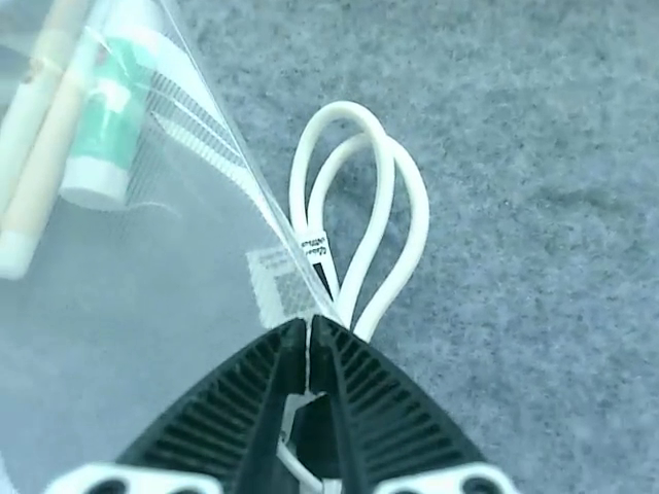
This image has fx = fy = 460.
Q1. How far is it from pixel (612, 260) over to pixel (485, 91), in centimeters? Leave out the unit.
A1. 7.2

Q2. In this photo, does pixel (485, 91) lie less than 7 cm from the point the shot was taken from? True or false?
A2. False.

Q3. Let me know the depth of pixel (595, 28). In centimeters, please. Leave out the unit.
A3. 17.2

